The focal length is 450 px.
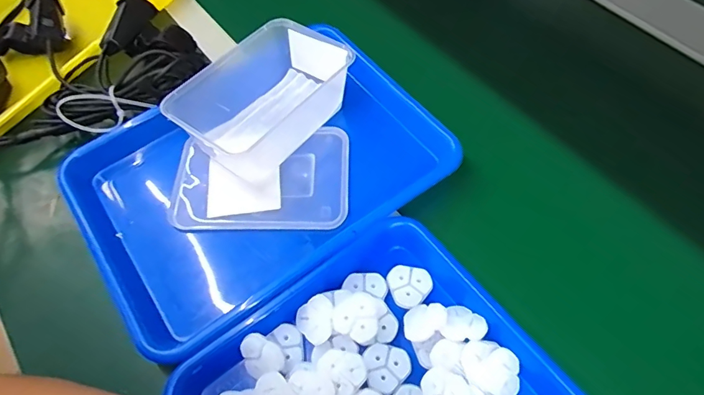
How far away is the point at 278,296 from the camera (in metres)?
0.366

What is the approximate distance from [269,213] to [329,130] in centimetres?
11.1

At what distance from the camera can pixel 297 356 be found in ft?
1.173

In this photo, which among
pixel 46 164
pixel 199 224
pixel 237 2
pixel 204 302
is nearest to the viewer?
pixel 204 302

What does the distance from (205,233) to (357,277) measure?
0.492 feet

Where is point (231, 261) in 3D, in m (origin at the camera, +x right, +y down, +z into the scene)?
(-0.109, 0.058, 0.410)

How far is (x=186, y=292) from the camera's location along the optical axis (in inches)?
15.60

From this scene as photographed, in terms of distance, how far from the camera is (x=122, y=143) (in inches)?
18.18

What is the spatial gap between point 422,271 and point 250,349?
0.155 meters

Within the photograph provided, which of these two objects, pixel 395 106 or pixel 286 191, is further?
pixel 395 106

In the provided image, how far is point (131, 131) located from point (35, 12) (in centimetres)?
22.1

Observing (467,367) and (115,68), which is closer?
(467,367)

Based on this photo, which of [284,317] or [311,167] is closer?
[284,317]

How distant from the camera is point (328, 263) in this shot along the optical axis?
0.378 m

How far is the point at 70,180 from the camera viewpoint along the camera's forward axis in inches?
17.43

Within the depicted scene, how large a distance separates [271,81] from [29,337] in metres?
0.345

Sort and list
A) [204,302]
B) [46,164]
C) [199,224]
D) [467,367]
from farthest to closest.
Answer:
[46,164] > [199,224] > [204,302] > [467,367]

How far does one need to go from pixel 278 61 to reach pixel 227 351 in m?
0.305

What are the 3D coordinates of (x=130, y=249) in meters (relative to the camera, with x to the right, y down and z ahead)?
(-0.208, 0.049, 0.424)

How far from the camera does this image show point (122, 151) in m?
0.465

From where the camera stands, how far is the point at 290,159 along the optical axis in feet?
1.485

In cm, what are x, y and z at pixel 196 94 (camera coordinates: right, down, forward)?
(-15.2, -10.1, 44.4)

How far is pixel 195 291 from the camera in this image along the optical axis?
395 millimetres
